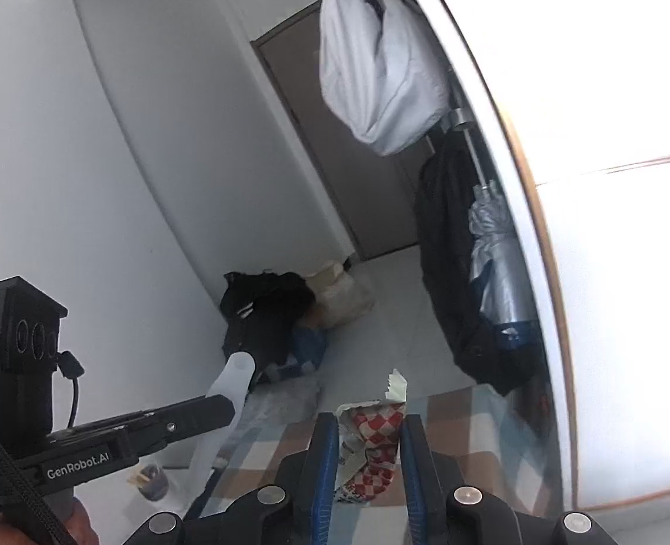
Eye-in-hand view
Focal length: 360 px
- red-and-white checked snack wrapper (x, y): [376, 441]
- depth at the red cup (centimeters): no red cup in view
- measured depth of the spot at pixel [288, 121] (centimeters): 261
